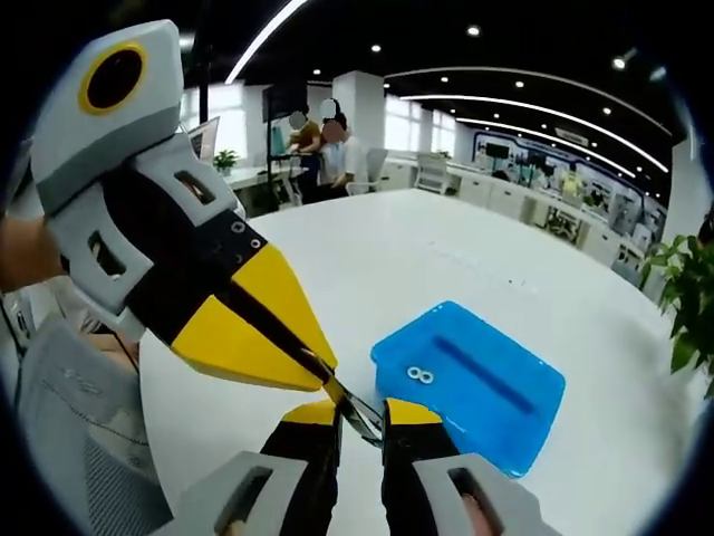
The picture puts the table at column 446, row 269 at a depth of 42.5 cm.
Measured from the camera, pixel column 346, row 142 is 183.4 cm away.
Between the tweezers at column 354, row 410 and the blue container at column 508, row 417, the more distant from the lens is the blue container.
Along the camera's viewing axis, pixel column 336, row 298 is 34.6 cm out.
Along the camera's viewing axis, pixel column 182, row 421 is 15.9 cm out.
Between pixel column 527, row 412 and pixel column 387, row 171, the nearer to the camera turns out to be pixel column 527, row 412.
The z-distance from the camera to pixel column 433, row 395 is 20.9 cm.
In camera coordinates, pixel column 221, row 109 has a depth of 248.5 cm.
